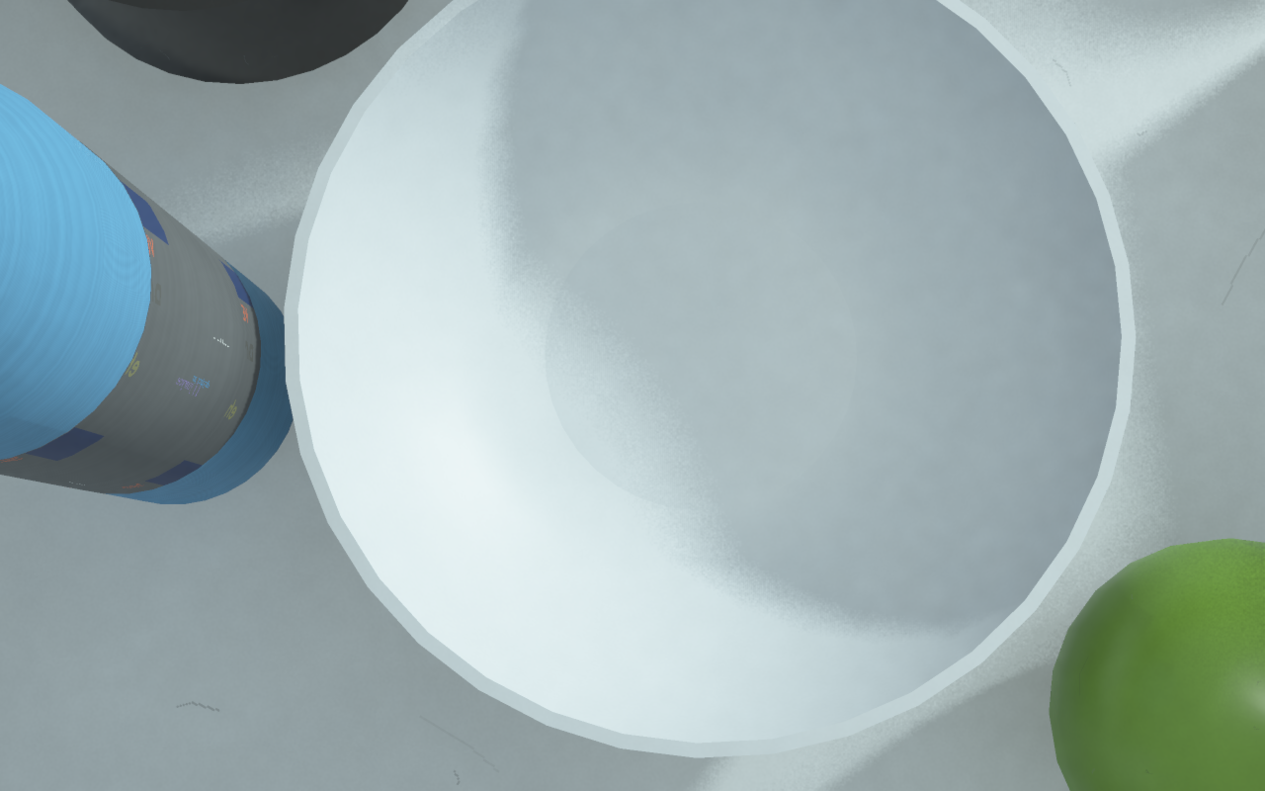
### I'd like to know the distance between the bowl near [710, 357] and the point at [959, 165]. Round it. Reply in plain English.
My estimate is 7 centimeters.

### I'd like to know the distance between the point at [183, 307] and the point at [44, 152]. Round it. Reply in plain English.
My estimate is 5 centimeters.

### I'd like to know the distance between the point at [770, 21] and the point at [1028, 718]. Round it. Reply in plain English.
My estimate is 17 centimeters.

### I'd like to know the distance between the point at [1241, 215] and the point at [200, 428]. Round it. Reply in plain English.
My estimate is 25 centimeters.

### Estimate how far from the lens the point at [200, 428] is. Round it. Reply in plain English.
It's roughly 31 centimeters from the lens.

